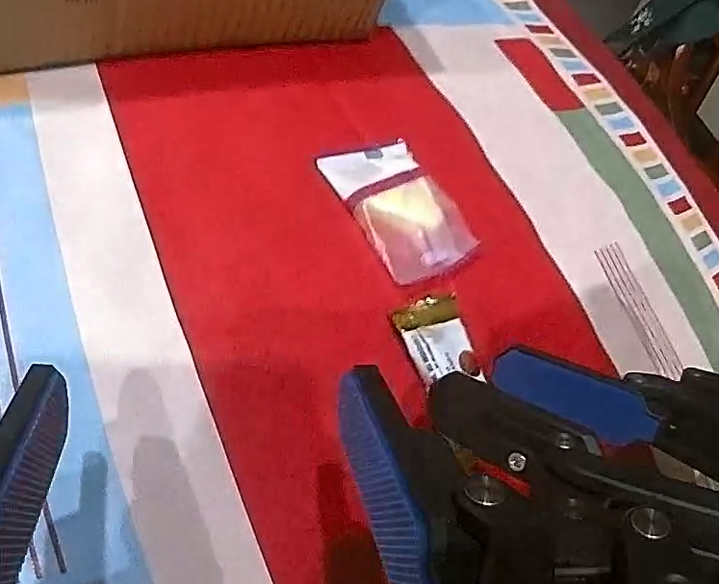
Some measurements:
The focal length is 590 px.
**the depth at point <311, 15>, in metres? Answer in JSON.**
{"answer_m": 0.243}

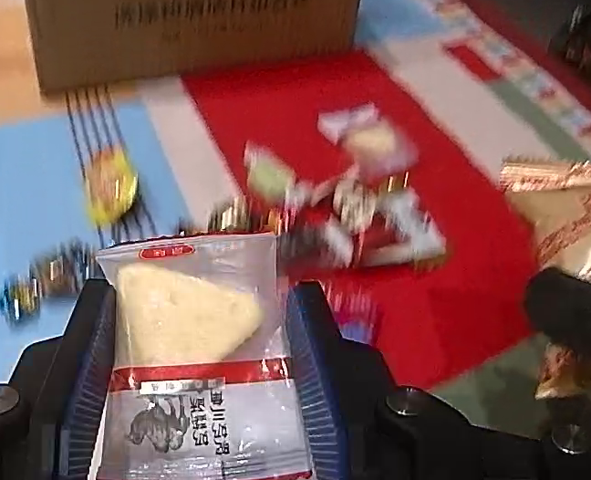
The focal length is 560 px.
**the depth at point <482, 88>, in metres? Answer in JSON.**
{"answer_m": 0.414}

